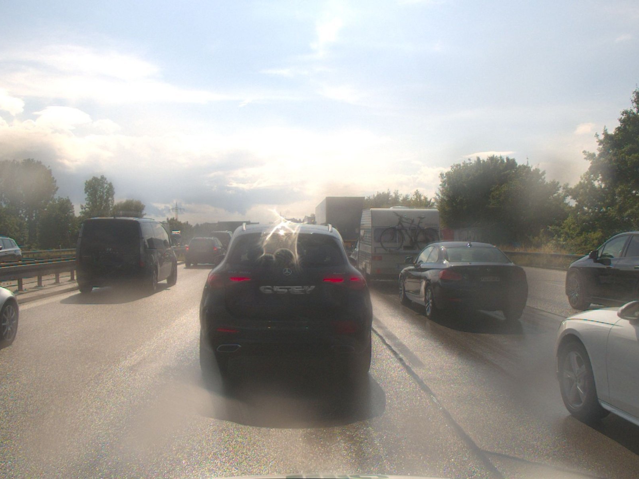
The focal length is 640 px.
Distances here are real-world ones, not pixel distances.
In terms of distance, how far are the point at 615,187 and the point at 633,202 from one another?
5921 mm

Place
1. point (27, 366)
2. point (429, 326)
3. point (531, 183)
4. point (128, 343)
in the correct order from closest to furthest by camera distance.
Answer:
point (27, 366) → point (128, 343) → point (429, 326) → point (531, 183)

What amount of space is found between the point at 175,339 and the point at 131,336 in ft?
2.59

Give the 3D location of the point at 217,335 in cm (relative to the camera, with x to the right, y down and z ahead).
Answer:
(-100, 90, 630)

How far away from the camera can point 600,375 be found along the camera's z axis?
215 inches

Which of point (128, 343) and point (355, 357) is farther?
point (128, 343)

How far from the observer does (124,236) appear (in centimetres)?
1627

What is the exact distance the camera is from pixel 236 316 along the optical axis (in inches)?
248

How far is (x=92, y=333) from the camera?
10.1 metres

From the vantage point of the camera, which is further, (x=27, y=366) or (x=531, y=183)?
(x=531, y=183)

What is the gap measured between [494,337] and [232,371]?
4.71 m

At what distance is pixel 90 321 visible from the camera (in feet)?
36.8

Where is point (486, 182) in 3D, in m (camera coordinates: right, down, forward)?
(14.93, -4.89, 58.16)

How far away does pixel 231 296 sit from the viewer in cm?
631

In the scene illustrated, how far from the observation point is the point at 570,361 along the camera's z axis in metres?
5.94

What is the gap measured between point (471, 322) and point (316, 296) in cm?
617

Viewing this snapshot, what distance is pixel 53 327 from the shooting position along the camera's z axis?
10800 mm

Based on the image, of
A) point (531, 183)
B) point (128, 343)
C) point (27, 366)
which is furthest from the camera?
point (531, 183)

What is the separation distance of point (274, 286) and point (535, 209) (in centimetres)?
4840

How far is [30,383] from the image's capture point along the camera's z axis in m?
6.66

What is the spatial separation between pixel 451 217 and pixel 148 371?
188ft

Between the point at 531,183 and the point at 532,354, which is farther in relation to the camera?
the point at 531,183

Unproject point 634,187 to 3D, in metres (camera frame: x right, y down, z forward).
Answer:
(15.89, -2.49, 32.96)
